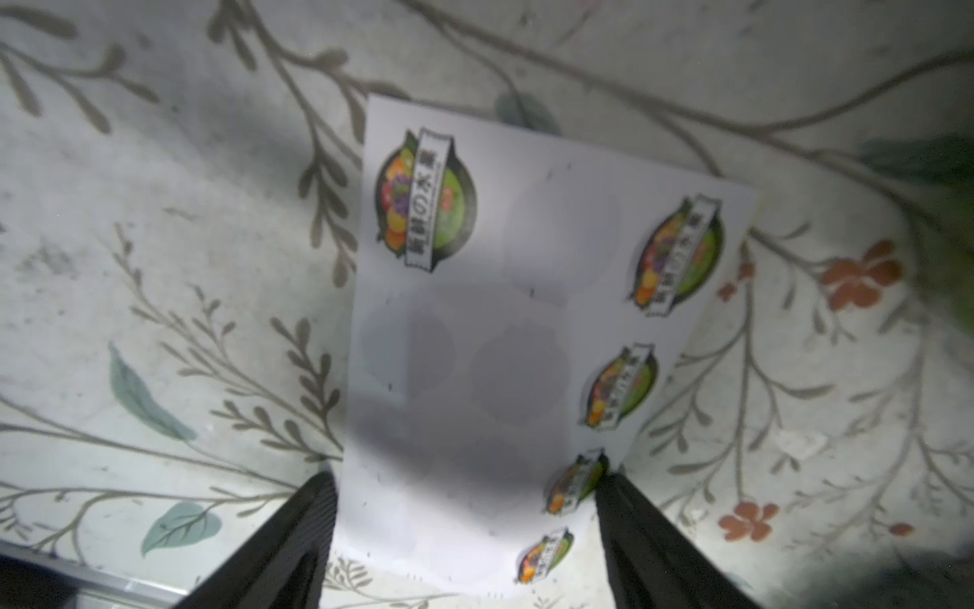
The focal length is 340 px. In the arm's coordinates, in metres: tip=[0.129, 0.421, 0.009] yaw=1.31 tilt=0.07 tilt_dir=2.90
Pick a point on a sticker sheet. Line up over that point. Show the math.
Sticker sheet: pixel (472, 485)
Going straight down, the gripper lands at: (474, 493)
Offset right in the image ≈ -0.001 m
Offset up in the image ≈ 0.010 m
Image right, in the arm's axes = (cos(yaw), sin(yaw)) = (cos(1.31), sin(1.31)) = (0.258, 0.966)
Image up, in the arm's axes = (-sin(yaw), cos(yaw)) = (-0.966, 0.258)
Move = offset right × image right + offset up × image up = -0.001 × (0.258, 0.966) + 0.010 × (-0.966, 0.258) = (-0.010, 0.002) m
Goal = tip + move = (0.129, 0.421) + (-0.010, 0.002) = (0.119, 0.423) m
Length of the move = √((-0.010)² + 0.002²) = 0.010 m
Lined up before moving (within 0.02 m)? 0.010 < 0.02, so yes
